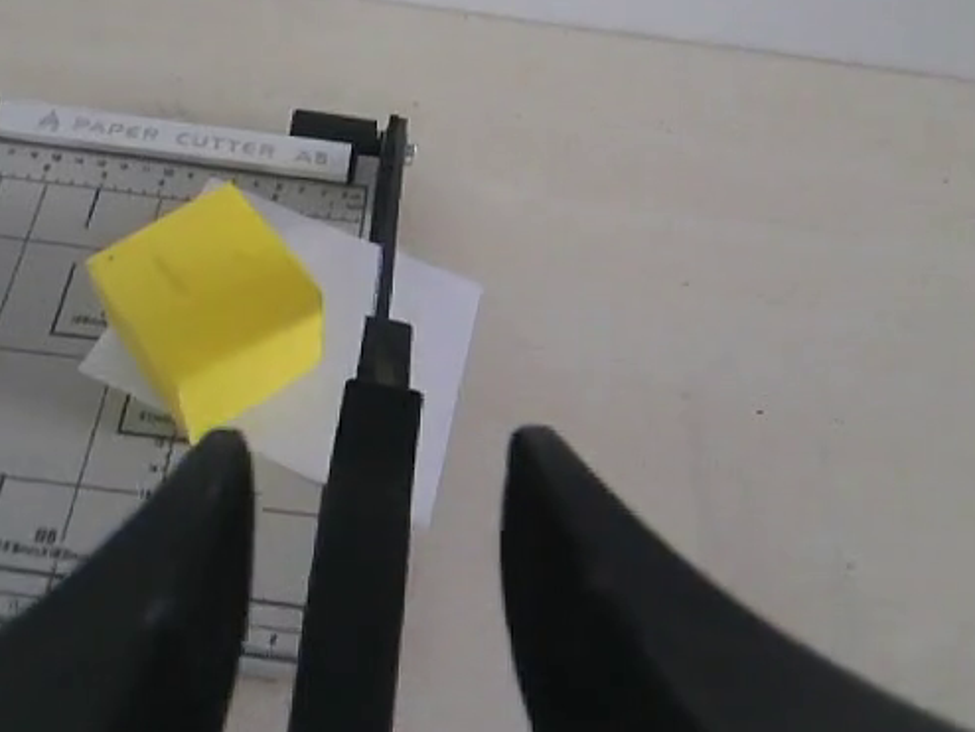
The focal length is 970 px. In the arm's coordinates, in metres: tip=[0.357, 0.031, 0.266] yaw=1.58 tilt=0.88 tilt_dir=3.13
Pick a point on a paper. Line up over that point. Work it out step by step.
Paper: at (291, 427)
Where the gripper would land: (347, 698)
Offset right in the image ≈ -0.024 m
Offset up in the image ≈ 0.090 m
Image right, in the arm's axes = (cos(yaw), sin(yaw)) = (cos(1.58), sin(1.58)) = (-0.009, 1.000)
Image up, in the arm's axes = (-sin(yaw), cos(yaw)) = (-1.000, -0.009)
Move = offset right · image right + offset up · image up = -0.024 · (-0.009, 1.000) + 0.090 · (-1.000, -0.009) = (-0.090, -0.025) m
Goal = tip + move = (0.357, 0.031) + (-0.090, -0.025) = (0.267, 0.006) m
Distance to move = √((-0.090)² + (-0.025)²) = 0.093 m
Already lined up (within 0.02 m)? 0.093 ≥ 0.02, so no
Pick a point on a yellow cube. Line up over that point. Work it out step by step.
Yellow cube: at (216, 308)
Where the gripper would land: (347, 698)
Offset right in the image ≈ -0.049 m
Offset up in the image ≈ 0.110 m
Image right, in the arm's axes = (cos(yaw), sin(yaw)) = (cos(1.58), sin(1.58)) = (-0.009, 1.000)
Image up, in the arm's axes = (-sin(yaw), cos(yaw)) = (-1.000, -0.009)
Move = offset right · image right + offset up · image up = -0.049 · (-0.009, 1.000) + 0.110 · (-1.000, -0.009) = (-0.110, -0.050) m
Goal = tip + move = (0.357, 0.031) + (-0.110, -0.050) = (0.247, -0.019) m
Distance to move = √((-0.110)² + (-0.050)²) = 0.121 m
Already lined up (within 0.02 m)? 0.121 ≥ 0.02, so no
